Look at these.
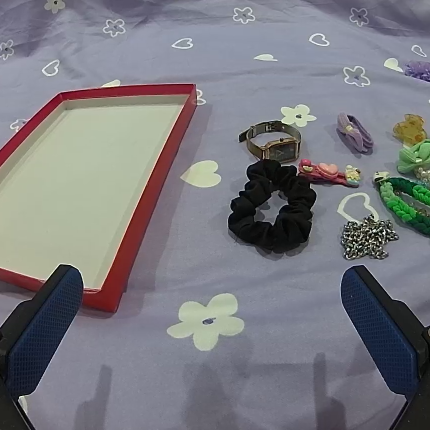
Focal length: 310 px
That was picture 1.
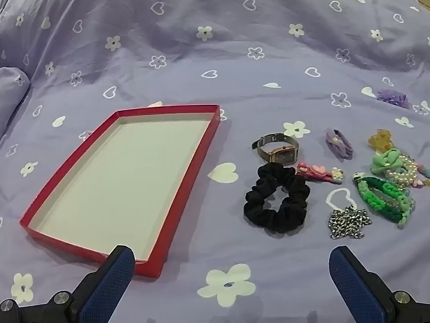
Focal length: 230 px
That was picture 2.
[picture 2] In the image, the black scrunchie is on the right.
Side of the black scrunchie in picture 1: right.
